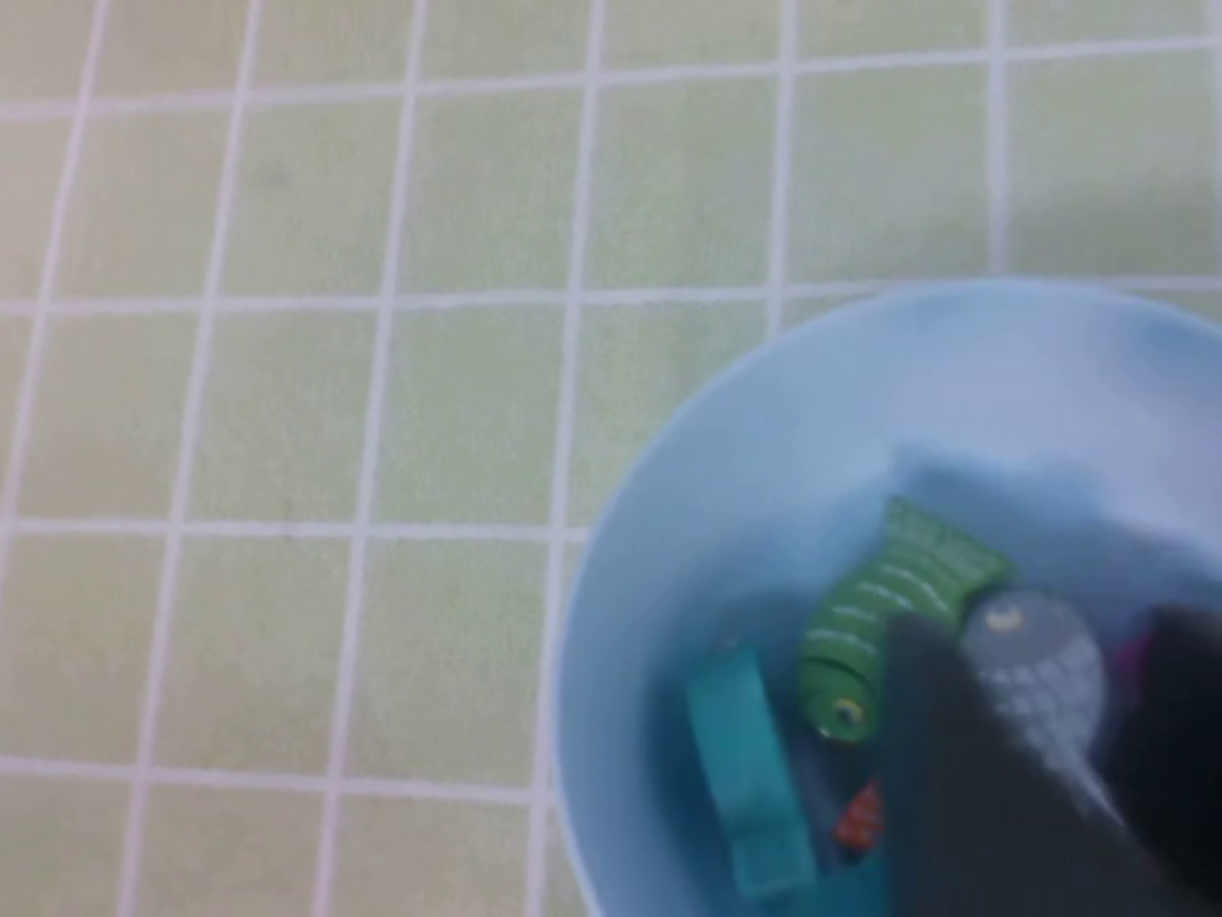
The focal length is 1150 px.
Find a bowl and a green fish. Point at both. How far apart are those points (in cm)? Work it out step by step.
Bowl: at (726, 440), depth: about 19.3 cm
Green fish: at (869, 612), depth: about 19.4 cm
Difference in the image plane: about 3.8 cm
Depth difference = 19.4 - 19.3 = 0.1 cm
Total distance = sqrt(difference in the image plane^2 + depth difference^2) = sqrt(3.8^2 + 0.1^2) = 3.8 cm
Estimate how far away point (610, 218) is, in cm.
24.7
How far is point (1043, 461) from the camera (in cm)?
19.9
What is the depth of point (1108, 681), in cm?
18.5
